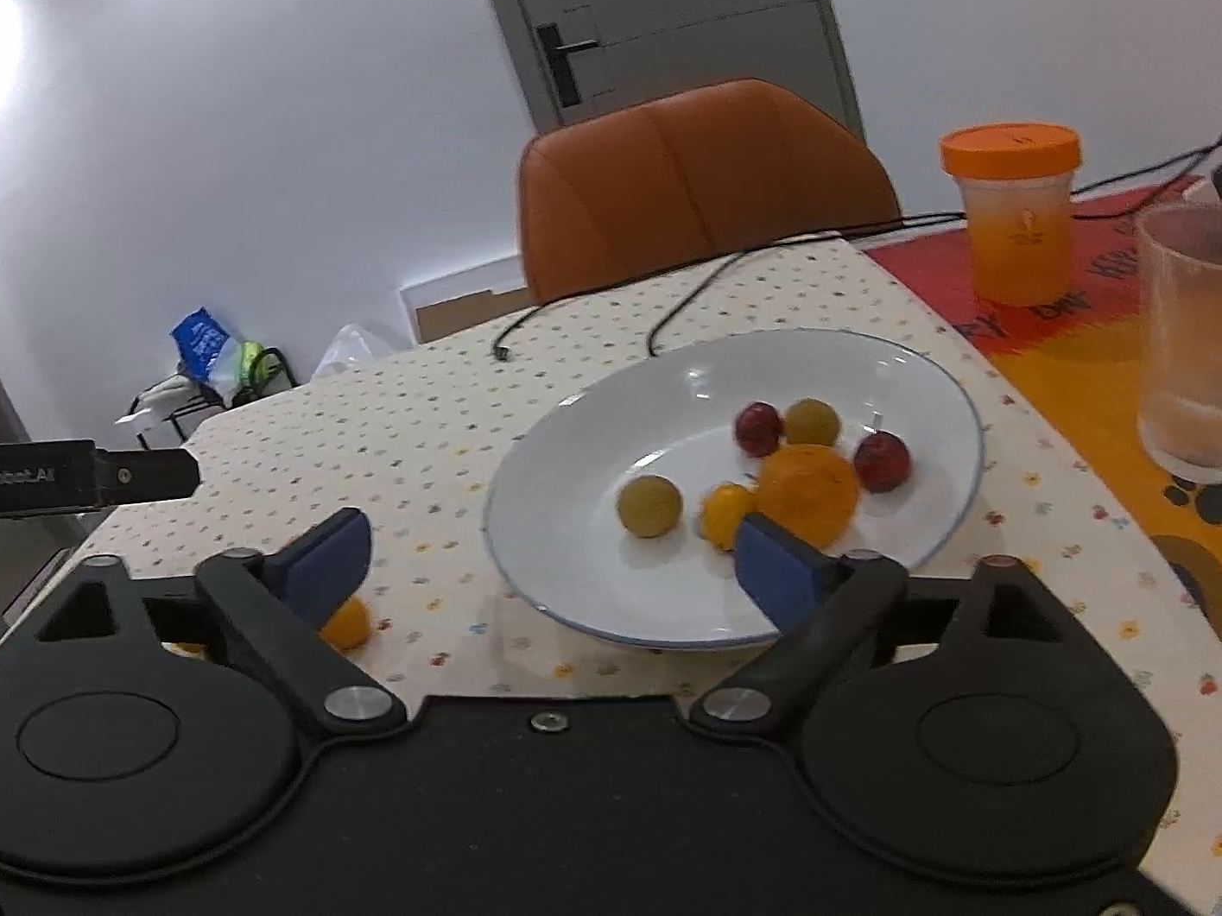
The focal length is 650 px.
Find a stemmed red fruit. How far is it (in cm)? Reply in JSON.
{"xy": [883, 458], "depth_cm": 23.2}
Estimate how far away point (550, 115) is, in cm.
162.3
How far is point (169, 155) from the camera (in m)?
1.728
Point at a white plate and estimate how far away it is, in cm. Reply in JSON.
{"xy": [662, 414], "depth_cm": 33.0}
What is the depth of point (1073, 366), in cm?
26.6
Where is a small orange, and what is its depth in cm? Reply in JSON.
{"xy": [807, 485], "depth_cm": 21.8}
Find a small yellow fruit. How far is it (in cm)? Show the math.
Position in the image: (648, 504)
Edge pixels: (617, 507), (682, 507)
Apparent span = 682 - 617 = 65 px
True span ≈ 2.8 cm
Depth = focal length × true span / apparent span = 650 × 2.8 / 65 = 28.0 cm
